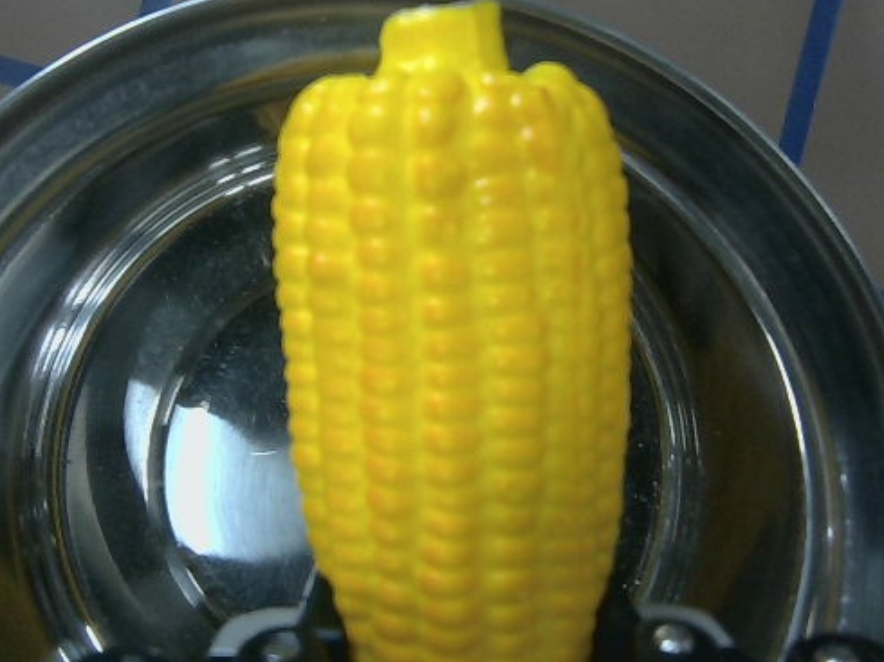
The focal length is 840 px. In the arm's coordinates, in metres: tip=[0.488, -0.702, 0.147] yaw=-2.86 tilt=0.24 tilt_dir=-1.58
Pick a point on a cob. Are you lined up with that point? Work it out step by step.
Cob: at (450, 208)
Where the gripper would land: (453, 568)
Error right in the picture ≈ -0.007 m
Error up in the picture ≈ 0.060 m
Picture right, in the arm's axes = (cos(yaw), sin(yaw)) = (cos(-2.86), sin(-2.86)) = (-0.961, -0.278)
Picture up, in the arm's axes = (-sin(yaw), cos(yaw)) = (0.278, -0.961)
Move = error right · picture right + error up · picture up = -0.007 · (-0.961, -0.278) + 0.060 · (0.278, -0.961) = (0.023, -0.056) m
New position = tip + move = (0.488, -0.702) + (0.023, -0.056) = (0.511, -0.758) m
Distance to move = √(0.023² + (-0.056)²) = 0.061 m
Lined up (within 0.02 m)? 0.061 ≥ 0.02, so no
